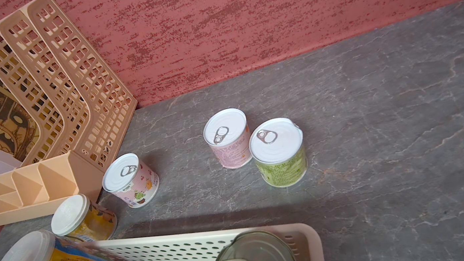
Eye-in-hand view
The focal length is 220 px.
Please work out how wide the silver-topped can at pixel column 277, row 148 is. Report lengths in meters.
around 0.068m
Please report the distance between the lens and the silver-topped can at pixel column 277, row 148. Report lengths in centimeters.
around 30.5cm
